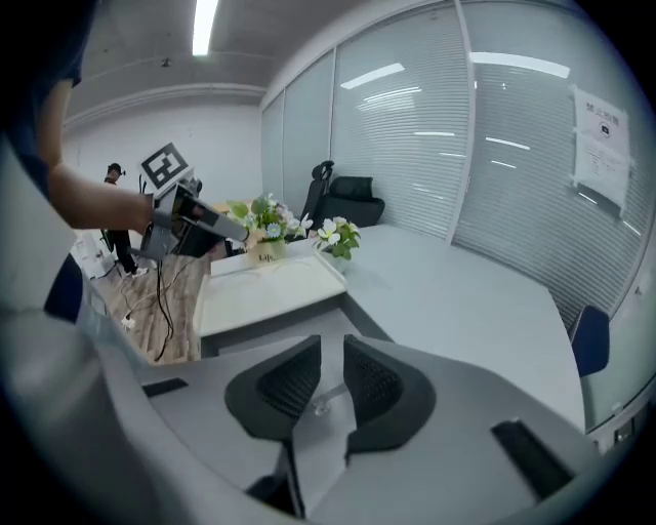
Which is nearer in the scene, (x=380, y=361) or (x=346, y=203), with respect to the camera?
(x=380, y=361)

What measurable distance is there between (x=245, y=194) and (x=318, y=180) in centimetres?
230.8

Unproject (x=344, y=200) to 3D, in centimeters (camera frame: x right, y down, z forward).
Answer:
(9.7, -43.7, 106.5)

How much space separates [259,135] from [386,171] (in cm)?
298.0

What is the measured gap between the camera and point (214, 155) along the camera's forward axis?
2063mm

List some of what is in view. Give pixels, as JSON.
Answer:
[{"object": "small clear knob", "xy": [319, 407]}]

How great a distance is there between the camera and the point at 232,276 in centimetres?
27.7

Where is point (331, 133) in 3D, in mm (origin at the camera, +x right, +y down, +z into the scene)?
(2, -1127, 1142)

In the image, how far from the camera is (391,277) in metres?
0.428

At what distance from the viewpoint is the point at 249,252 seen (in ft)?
1.335

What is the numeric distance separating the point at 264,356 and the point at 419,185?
1006mm

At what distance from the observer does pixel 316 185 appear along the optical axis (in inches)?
48.19

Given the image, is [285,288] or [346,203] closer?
[285,288]

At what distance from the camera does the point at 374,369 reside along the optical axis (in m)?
0.072

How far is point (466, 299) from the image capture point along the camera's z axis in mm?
330

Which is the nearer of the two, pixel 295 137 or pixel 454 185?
pixel 454 185

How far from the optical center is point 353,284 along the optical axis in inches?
15.59

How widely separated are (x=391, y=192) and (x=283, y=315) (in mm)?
981
